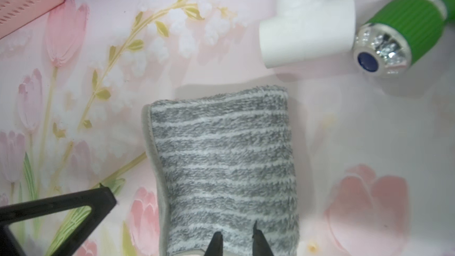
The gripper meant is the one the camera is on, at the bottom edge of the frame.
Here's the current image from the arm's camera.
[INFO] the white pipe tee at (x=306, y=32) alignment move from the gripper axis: right by 4.6 cm, then up by 9.6 cm
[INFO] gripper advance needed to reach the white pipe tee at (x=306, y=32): 7.5 cm
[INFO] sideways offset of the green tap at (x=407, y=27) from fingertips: right by 9.4 cm
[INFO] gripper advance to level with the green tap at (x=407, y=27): 5.2 cm
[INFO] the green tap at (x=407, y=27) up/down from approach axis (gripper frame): up by 9.7 cm
